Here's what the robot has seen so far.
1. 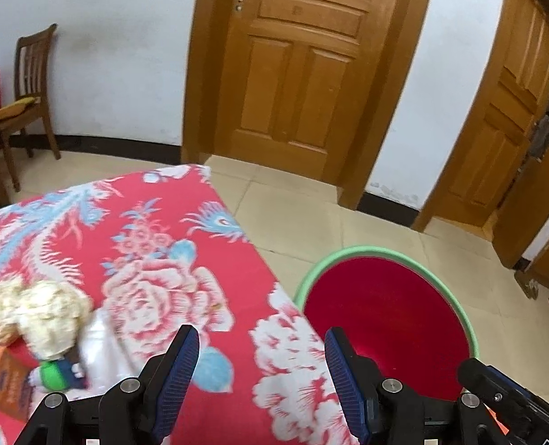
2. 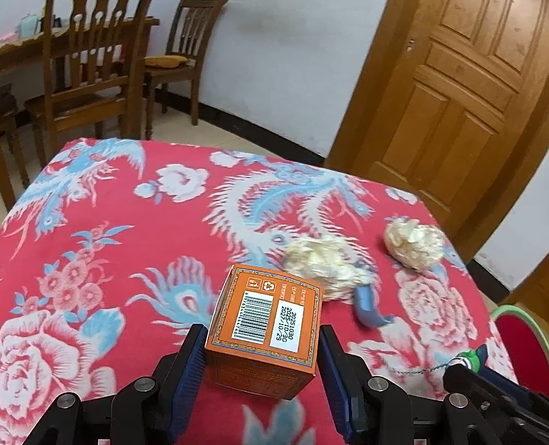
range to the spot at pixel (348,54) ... 118.6 centimeters.
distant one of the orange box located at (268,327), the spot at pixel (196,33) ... The spot at pixel (196,33).
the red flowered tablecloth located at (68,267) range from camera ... 17.3 centimeters.
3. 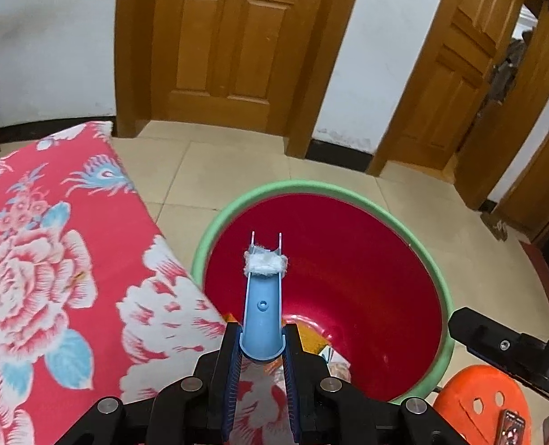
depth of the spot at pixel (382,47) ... 97.8 centimeters.
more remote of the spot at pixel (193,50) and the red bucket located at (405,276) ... The spot at pixel (193,50).
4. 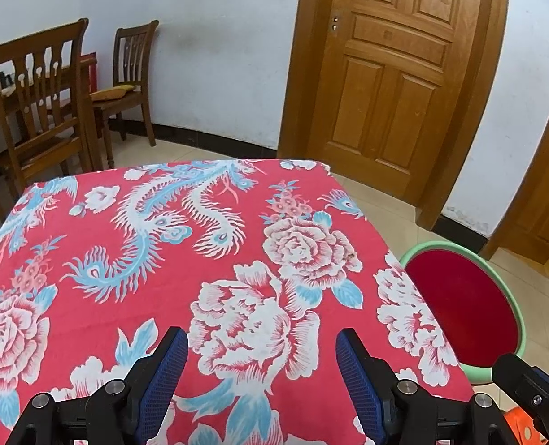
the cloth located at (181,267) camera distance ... 27.6 centimeters.
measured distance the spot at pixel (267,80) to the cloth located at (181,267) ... 139.8 centimeters.
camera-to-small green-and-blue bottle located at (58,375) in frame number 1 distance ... 12.5 centimeters.
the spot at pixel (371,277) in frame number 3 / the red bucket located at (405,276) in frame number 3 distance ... 5.8 centimeters.
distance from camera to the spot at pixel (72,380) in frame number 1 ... 13.0 centimeters.
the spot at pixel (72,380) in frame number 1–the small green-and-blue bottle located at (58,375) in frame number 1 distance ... 1.2 centimeters.
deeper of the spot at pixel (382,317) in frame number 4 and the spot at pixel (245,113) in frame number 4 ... The spot at pixel (245,113) in frame number 4.
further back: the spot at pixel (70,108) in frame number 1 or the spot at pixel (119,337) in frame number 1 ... The spot at pixel (70,108) in frame number 1.
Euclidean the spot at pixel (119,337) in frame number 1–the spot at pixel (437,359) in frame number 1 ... 40.0 centimeters.
